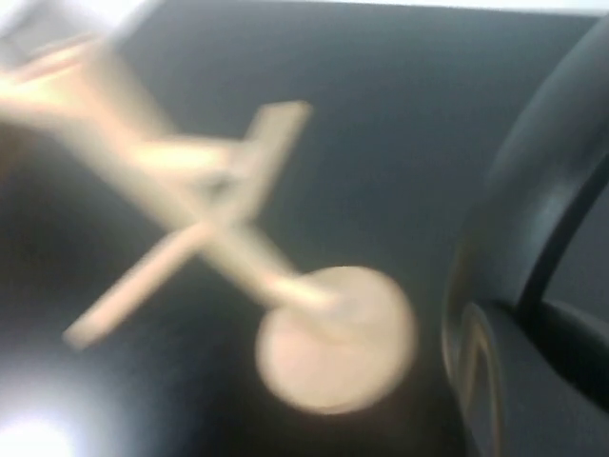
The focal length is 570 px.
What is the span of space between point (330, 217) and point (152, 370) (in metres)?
0.20

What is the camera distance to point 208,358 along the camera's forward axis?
1.520ft

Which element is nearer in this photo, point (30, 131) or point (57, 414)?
point (57, 414)

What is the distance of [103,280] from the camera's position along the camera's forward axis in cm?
56.5

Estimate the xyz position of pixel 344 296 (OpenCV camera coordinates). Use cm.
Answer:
(3.7, 4.8, 44.6)

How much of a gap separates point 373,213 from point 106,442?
0.28 meters

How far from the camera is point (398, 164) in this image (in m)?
0.51

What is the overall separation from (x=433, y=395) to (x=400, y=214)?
155 millimetres

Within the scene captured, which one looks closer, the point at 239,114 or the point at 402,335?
the point at 402,335

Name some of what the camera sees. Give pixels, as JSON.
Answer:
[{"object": "stand", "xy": [220, 239]}, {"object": "headphones", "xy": [533, 258]}]

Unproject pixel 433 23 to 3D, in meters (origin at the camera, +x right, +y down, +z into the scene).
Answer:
(0.140, -0.218, 0.596)

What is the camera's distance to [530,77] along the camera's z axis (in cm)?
50.6

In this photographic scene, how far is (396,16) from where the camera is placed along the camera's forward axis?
62.5 cm

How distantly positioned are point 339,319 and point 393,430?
0.09 meters

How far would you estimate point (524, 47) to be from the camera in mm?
530

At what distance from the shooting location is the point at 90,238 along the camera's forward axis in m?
0.61

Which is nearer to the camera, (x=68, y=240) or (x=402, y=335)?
(x=402, y=335)

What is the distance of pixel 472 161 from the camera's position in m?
0.48
